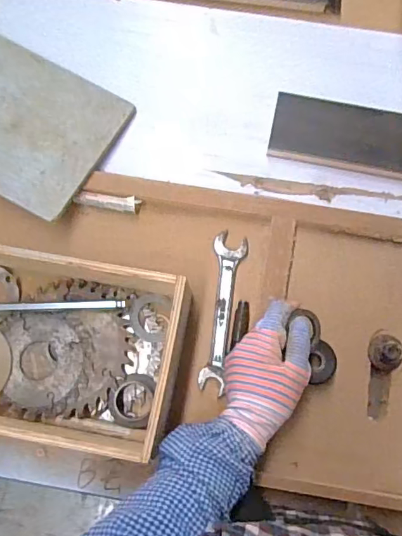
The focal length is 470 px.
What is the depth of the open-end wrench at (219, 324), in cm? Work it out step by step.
Opposite edges: (221, 231), (203, 390)
Actual size parallel to the image plane ≈ 17.4 cm
Apparent size = sqrt((221 - 203)^2 + (390 - 231)^2) = 160 px
Depth = focal length * actual size / apparent size = 470 * 17.4 / 160 = 51.1 cm
